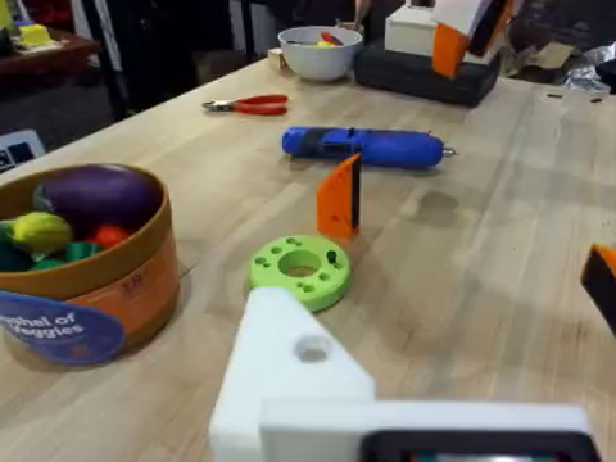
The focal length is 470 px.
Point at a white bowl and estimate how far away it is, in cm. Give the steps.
Position in the image: (321, 64)
Endpoints: (284, 53), (356, 53)
Size in the image = 356 − 284 = 72 px
Physical size ≈ 12.5 cm
Depth = focal length × physical size / size in the image = 470 × 12.5 / 72 = 81.6 cm
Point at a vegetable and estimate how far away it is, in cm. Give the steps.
Position in the image: (99, 194)
Endpoints: (93, 164), (99, 224)
Size in the image = √((99 − 93)² + (224 − 164)²) = 60 px
Physical size ≈ 4.7 cm
Depth = focal length × physical size / size in the image = 470 × 4.7 / 60 = 36.8 cm
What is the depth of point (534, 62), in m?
1.421
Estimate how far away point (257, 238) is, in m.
0.471
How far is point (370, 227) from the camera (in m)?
0.493
